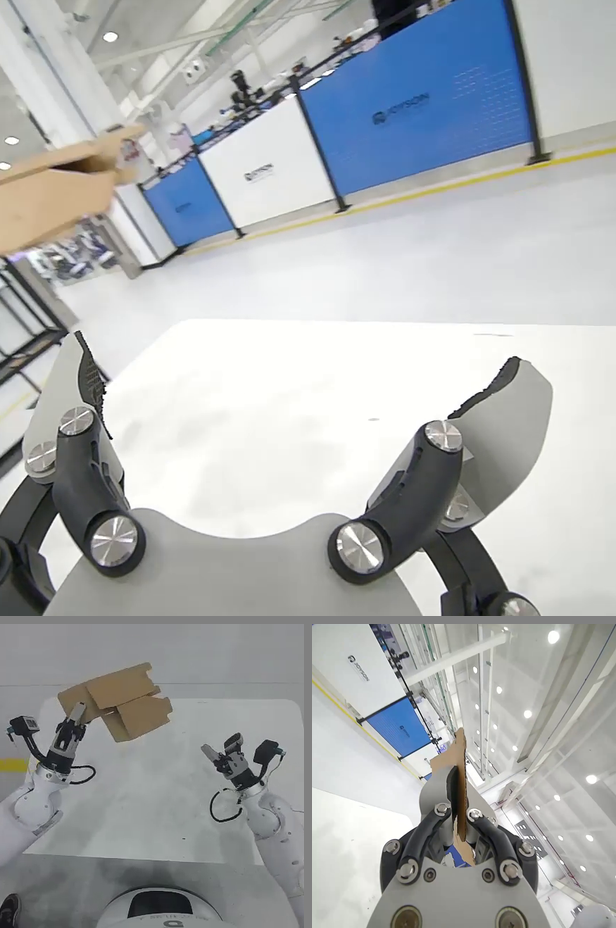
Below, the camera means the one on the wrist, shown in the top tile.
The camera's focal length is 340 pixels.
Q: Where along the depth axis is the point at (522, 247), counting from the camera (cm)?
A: Around 155.9 cm.
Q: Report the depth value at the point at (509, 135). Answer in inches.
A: Around 84.1 in.
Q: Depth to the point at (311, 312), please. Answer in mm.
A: Around 1860 mm.
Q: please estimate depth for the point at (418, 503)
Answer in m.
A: Around 0.071 m.
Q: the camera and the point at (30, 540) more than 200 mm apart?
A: No.
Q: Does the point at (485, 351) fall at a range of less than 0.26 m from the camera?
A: No.
